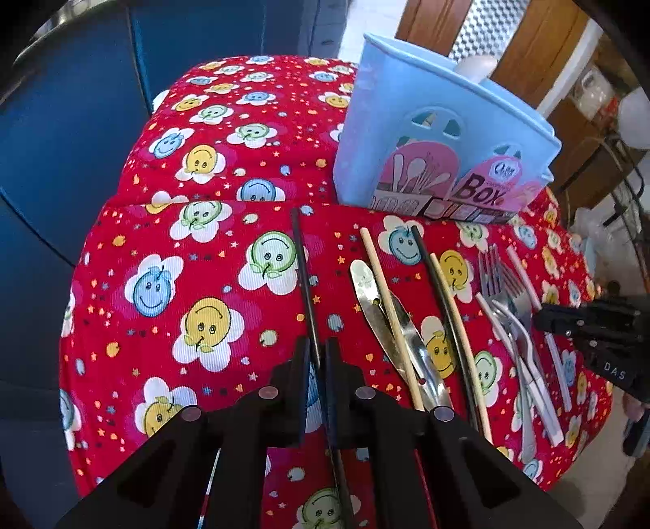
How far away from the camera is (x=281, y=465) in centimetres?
9.8

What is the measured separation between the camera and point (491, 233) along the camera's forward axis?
0.18 m

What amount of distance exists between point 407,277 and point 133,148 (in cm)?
25.7

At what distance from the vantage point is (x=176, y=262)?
12.9cm

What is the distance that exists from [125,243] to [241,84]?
0.750 ft

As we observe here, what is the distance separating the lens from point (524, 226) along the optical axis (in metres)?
0.20

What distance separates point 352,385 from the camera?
0.276ft

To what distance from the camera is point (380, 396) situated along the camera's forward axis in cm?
7.5

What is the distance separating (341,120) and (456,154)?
0.13 meters

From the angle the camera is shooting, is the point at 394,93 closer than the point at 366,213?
Yes

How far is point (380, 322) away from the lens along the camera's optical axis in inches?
5.25

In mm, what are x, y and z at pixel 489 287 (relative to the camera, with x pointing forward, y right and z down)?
(154, 125, 7)

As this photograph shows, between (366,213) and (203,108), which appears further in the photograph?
(203,108)

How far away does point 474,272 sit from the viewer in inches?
6.32

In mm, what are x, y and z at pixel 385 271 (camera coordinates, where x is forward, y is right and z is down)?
(148, 40, -5)

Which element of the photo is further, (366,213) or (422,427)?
(366,213)

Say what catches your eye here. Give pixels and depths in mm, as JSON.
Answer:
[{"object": "black chopstick", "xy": [302, 268], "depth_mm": 138}, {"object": "light blue utensil box", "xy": [439, 142], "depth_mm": 113}]

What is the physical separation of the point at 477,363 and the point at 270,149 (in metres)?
0.22
